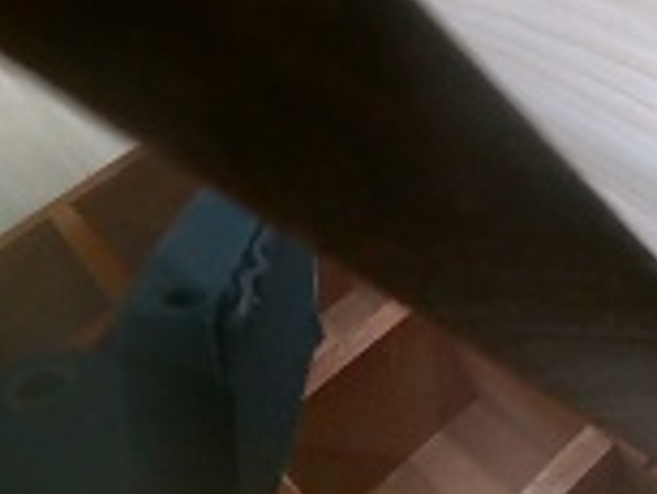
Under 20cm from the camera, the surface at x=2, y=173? no
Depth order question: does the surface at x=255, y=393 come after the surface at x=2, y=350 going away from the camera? no
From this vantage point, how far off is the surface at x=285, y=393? 8.6cm
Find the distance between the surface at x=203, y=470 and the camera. 7.5cm
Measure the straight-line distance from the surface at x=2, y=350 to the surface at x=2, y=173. 14.7cm
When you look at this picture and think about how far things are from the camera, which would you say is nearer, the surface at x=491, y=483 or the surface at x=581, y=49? the surface at x=491, y=483
